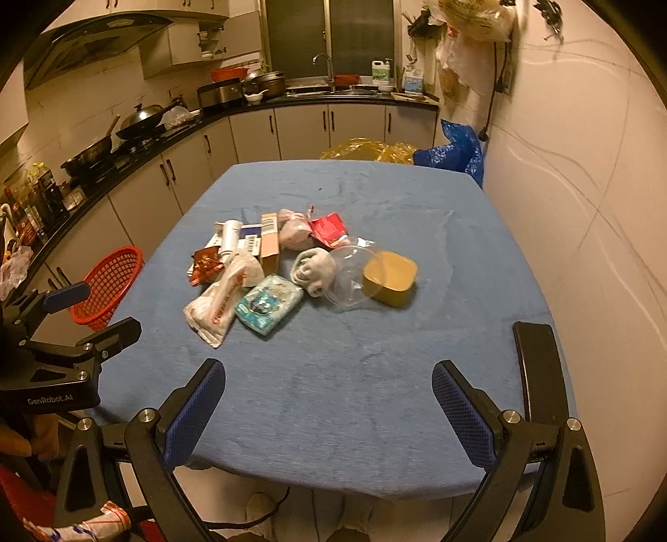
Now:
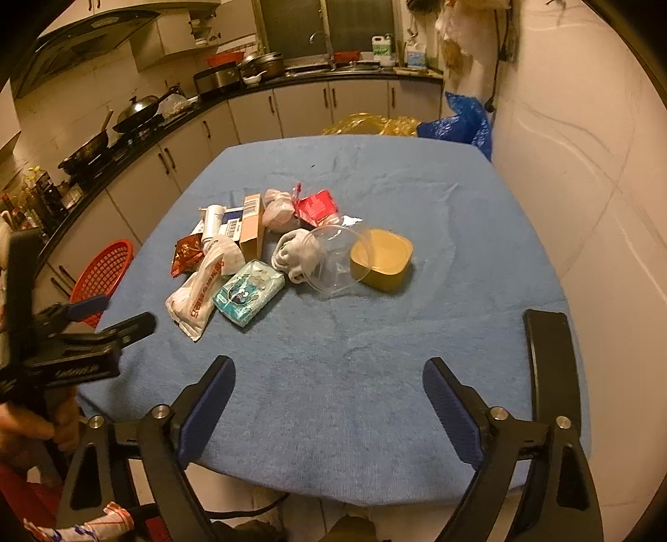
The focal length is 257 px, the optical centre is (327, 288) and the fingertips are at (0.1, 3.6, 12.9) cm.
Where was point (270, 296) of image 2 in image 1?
[290, 307]
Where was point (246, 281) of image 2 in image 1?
[266, 293]
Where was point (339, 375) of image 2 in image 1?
[357, 378]
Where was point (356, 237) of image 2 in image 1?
[369, 257]
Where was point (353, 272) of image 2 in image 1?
[365, 288]
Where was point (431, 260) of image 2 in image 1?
[433, 280]
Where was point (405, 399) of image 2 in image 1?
[416, 399]
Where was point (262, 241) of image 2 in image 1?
[278, 257]
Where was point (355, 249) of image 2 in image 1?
[368, 268]
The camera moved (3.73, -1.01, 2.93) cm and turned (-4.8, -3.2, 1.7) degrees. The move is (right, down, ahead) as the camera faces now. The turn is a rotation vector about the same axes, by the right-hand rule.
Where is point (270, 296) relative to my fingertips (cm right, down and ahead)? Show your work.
Same point in image 1: (290, 307)
Lens distortion: small
With the camera's turn undone = (290, 307) rotated by (4.8, 3.2, -1.7) degrees = (305, 286)
Disparity in x = 305 - 270 = 35 px
Pixels from centre = 305 - 327 = -22 px
Depth = (focal length * move right - pixels from centre * move ahead) / disparity = (257 * 3.73 - (-22) * 2.93) / 35 = (958.61 - (-64.46)) / 35 = 1023.07 / 35 = 29.2 cm
Right of the camera = (x - centre x) * depth / focal length = (270 - 327) * 29.2 / 257 = -6.5 cm
Down from the camera = (y - centre y) * depth / focal length = (296 - 288) * 29.2 / 257 = 0.9 cm
From the fingertips = (right, down, depth) - fingertips = (-6.5, 0.9, 29.2) - (0.1, 3.6, 12.9) = (-6.6, -2.7, 16.3) cm
Between the fingers? no
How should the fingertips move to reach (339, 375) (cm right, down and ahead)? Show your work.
Same point in image 1: (357, 378)
Lens distortion: small
With the camera's turn undone = (357, 378) rotated by (4.8, 3.2, -1.7) degrees = (373, 354)
Disparity in x = 373 - 339 = 34 px
Pixels from centre = 373 - 327 = 46 px
Depth = (focal length * move right - pixels from centre * move ahead) / disparity = (257 * 3.73 - 46 * 2.93) / 34 = (958.61 - 134.78) / 34 = 823.83 / 34 = 24.2 cm
Right of the camera: about 1.2 cm
Down from the camera: about 8.5 cm
From the fingertips = (right, down, depth) - fingertips = (1.2, 8.5, 24.2) - (0.1, 3.6, 12.9) = (1.1, 4.9, 11.3) cm
Between the fingers? no
